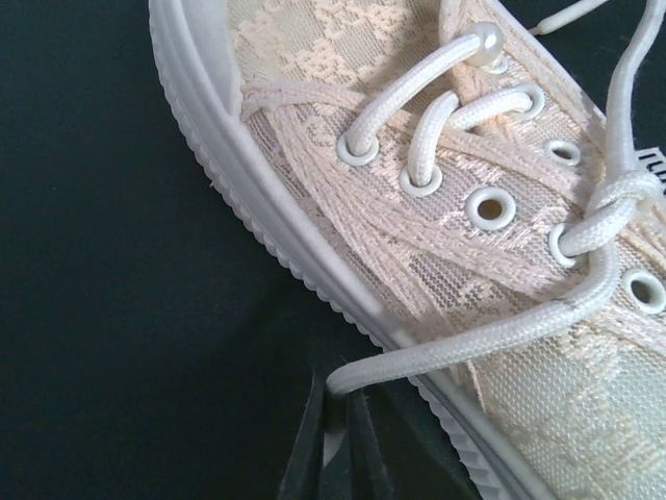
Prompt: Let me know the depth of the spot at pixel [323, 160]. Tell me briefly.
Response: 0.088m.

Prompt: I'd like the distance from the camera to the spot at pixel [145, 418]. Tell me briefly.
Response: It's roughly 0.117m from the lens.

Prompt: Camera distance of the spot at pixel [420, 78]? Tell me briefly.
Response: Maybe 0.092m.

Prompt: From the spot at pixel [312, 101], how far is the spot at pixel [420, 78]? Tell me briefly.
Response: That's roughly 0.025m.

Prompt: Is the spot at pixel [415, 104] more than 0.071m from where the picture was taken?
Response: Yes

